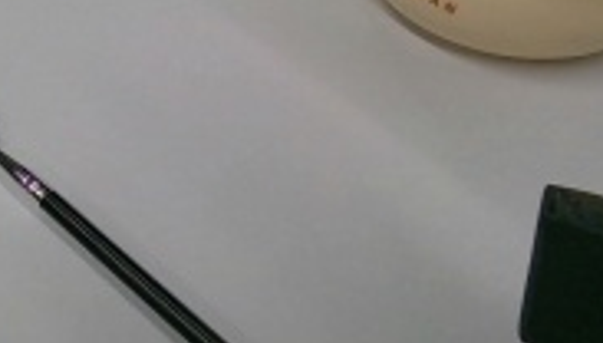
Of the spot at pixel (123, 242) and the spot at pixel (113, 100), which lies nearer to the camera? The spot at pixel (123, 242), I think.
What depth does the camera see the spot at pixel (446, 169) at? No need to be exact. The depth is 8 inches.
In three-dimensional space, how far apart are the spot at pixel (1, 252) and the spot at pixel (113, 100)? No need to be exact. Somewhere around 2 inches.
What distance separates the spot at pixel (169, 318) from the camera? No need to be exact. That's 7 inches.
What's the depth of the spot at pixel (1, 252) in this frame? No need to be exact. Its depth is about 7 inches.
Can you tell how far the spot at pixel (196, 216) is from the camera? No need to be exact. 7 inches.
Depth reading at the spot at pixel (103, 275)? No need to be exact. The camera is 7 inches from the spot at pixel (103, 275).
